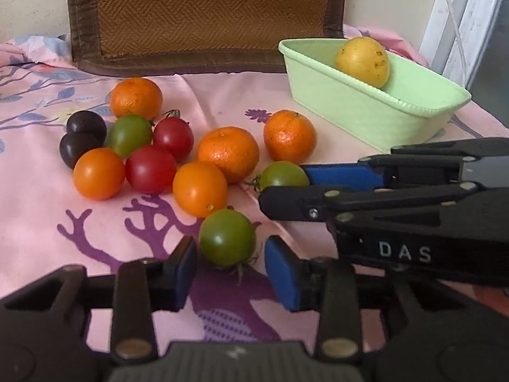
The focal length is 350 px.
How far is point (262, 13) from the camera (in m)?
0.456
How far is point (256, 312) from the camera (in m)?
0.152
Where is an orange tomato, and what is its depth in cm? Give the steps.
Pixel: (200, 186)
Edge pixels: (175, 200), (224, 176)
Apparent size = √((224 - 175)² + (200 - 176)²) = 55 px
Physical size ≈ 3.0 cm
Depth = focal length × physical size / apparent size = 350 × 3.0 / 55 = 19.1 cm
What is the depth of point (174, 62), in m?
0.379
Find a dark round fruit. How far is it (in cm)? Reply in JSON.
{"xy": [75, 144], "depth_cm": 20.3}
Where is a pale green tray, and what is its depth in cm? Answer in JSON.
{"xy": [405, 112], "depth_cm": 24.1}
